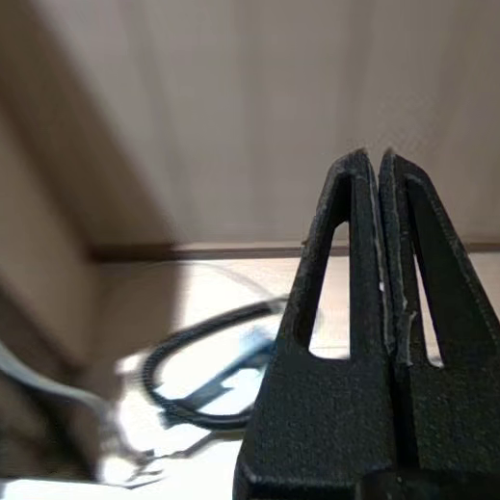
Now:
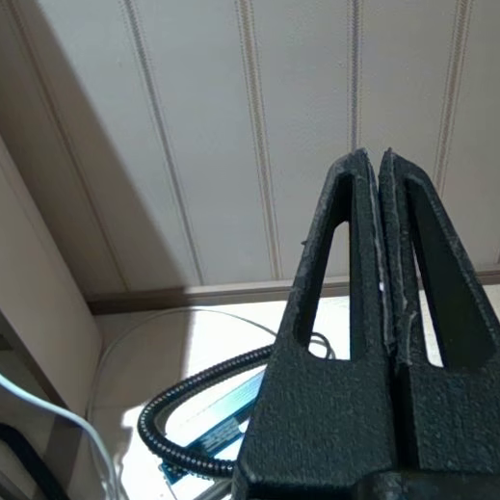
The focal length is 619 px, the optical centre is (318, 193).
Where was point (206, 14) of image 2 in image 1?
[213, 24]
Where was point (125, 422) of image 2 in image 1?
[120, 369]
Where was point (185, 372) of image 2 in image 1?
[179, 324]
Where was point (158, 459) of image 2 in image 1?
[155, 409]
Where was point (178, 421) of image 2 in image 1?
[173, 371]
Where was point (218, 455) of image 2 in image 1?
[214, 406]
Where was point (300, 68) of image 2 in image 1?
[302, 74]
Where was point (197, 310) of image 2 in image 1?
[191, 264]
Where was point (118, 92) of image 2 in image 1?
[122, 82]
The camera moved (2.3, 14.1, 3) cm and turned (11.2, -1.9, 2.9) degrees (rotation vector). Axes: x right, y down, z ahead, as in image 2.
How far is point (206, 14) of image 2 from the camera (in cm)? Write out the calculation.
In image 1: (213, 24)
Lens distortion: small
Corrected for the turn = (213, 24) rotated by (-11.2, 1.9, -2.9) degrees = (232, 154)
Disparity in y = 154 - 14 = 140 px
Pixels from centre = 154 - 193 = -39 px
Depth = (focal length × move down - pixels from centre × move ahead) / disparity = (619 × 14.1 - (-39) × 3) / 140 = (8727.9 - (-117)) / 140 = 8844.9 / 140 = 63.2 cm
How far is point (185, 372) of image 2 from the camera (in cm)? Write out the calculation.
In image 1: (179, 324)
Lens distortion: small
Corrected for the turn = (179, 324) rotated by (-11.2, 1.9, -2.9) degrees = (203, 463)
Disparity in y = 463 - 372 = 91 px
Pixels from centre = 463 - 193 = 270 px
Depth = (focal length × move down - pixels from centre × move ahead) / disparity = (619 × 14.1 - 270 × 3) / 91 = (8727.9 - 810) / 91 = 7917.9 / 91 = 87.0 cm
